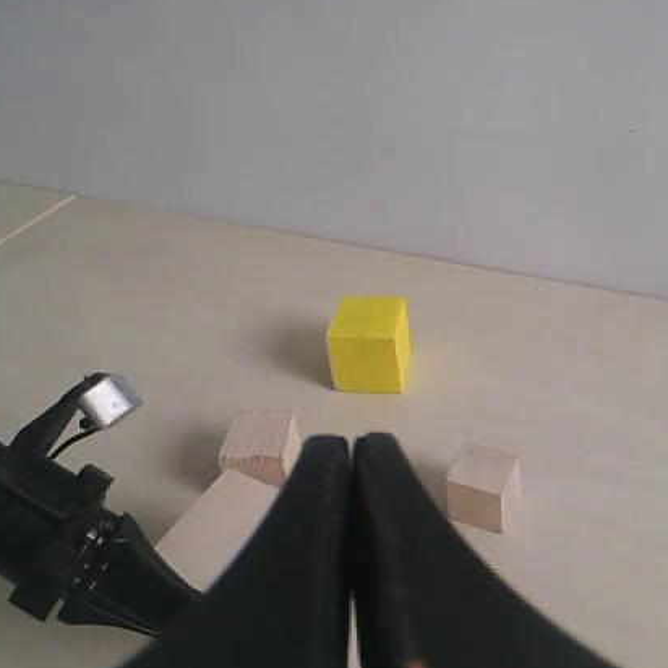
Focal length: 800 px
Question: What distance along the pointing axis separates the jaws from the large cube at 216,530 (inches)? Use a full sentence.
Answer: Ignoring sideways offset, the large cube at 216,530 is ahead of the fingertips along the tool axis by 11.6 inches.

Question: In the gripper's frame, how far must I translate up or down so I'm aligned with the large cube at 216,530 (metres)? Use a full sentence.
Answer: The TCP, moving up or down in the tool frame to center on the large cube at 216,530, needs to go 0.240 metres down.

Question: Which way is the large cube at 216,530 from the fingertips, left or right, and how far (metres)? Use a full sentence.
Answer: Measured sideways from the fingers, the position of the large cube at 216,530 is 0.073 metres to the left.

